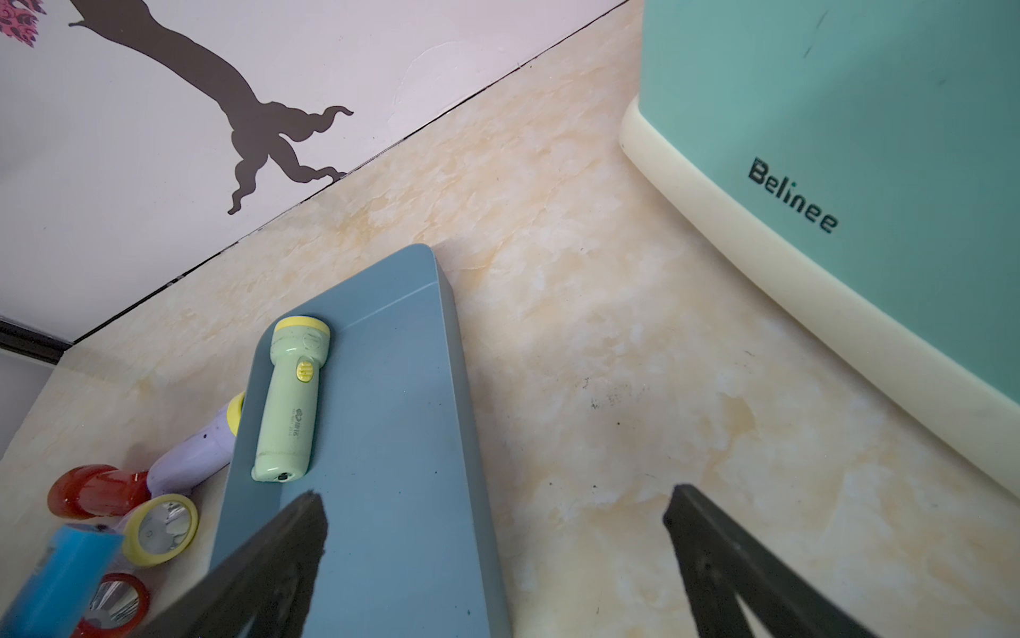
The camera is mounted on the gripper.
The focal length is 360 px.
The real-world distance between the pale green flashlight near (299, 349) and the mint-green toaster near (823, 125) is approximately 34.9 centimetres.
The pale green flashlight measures 4.0 centimetres across.
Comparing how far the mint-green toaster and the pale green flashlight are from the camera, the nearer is the mint-green toaster.
